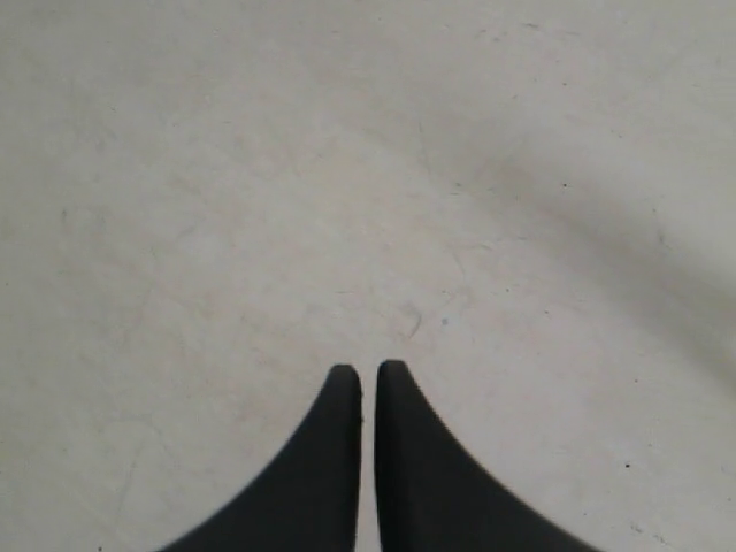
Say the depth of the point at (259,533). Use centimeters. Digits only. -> 6.3
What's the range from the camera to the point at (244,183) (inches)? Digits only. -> 18.2
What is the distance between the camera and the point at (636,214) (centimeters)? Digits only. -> 41.4
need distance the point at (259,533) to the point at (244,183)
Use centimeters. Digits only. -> 41.8
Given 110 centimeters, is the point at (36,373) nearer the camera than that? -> yes
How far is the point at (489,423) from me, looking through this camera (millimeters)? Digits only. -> 394
